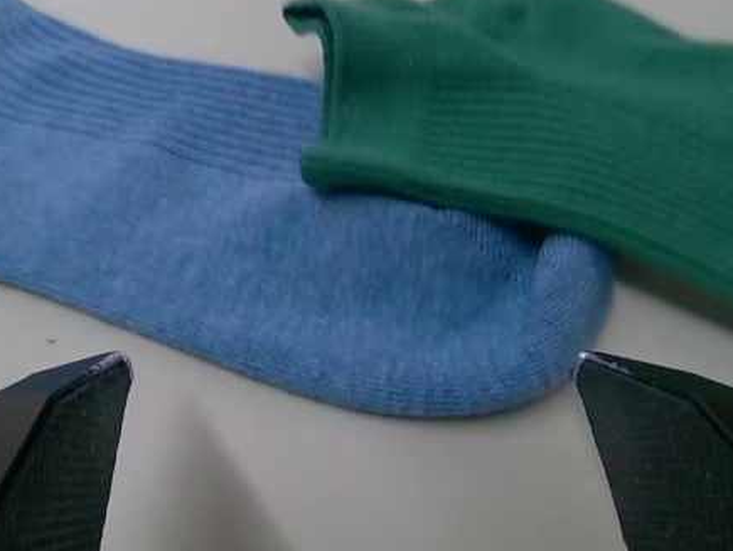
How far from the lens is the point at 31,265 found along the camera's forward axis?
0.454 feet

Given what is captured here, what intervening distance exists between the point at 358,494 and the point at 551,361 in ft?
0.136

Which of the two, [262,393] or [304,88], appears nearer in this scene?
[262,393]

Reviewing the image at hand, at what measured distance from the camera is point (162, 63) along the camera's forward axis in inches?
6.86

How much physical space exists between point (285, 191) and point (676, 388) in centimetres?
9.0

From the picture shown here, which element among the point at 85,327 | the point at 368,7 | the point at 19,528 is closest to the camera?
the point at 19,528

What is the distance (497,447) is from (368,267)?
1.68 inches

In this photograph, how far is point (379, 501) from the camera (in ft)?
0.361

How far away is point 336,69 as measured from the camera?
15.0cm

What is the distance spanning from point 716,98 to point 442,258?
0.234 feet

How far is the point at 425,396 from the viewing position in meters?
0.118

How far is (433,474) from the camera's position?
0.112 metres

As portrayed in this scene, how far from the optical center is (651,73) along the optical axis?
0.516ft

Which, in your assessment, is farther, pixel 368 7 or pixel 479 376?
pixel 368 7

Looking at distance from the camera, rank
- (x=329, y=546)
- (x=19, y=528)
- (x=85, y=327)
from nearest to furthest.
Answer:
1. (x=19, y=528)
2. (x=329, y=546)
3. (x=85, y=327)

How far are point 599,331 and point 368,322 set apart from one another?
0.043m

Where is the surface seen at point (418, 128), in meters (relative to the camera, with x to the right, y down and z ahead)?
(0.011, -0.032, 0.148)

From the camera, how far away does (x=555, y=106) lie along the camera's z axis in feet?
0.489

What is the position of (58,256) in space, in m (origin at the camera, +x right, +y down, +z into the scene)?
(-0.068, -0.004, 0.139)

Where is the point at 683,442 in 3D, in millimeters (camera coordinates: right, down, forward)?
(36, 19, 78)

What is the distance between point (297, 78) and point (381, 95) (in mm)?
28

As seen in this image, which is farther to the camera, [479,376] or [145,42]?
[145,42]

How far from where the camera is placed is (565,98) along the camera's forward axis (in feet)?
0.495
